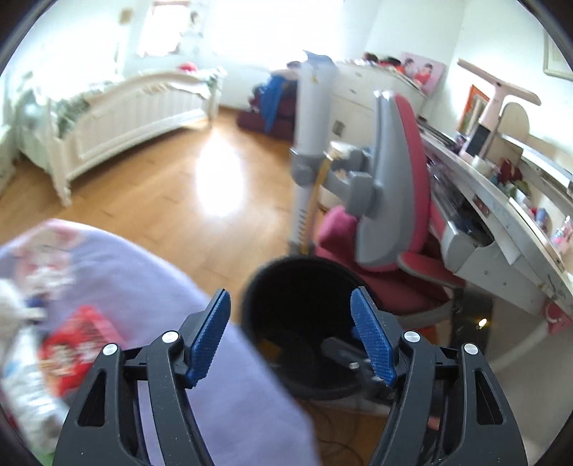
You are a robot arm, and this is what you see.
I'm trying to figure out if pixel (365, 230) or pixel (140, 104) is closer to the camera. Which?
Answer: pixel (365, 230)
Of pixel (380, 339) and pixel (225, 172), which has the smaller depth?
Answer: pixel (380, 339)
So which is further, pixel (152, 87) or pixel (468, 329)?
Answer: pixel (152, 87)
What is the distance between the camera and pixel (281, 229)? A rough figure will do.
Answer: about 46 inches
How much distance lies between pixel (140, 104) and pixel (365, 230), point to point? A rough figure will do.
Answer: about 68 inches
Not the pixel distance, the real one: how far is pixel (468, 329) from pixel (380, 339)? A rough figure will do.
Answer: about 4 inches
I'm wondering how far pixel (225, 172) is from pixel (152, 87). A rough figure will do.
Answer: about 38 inches
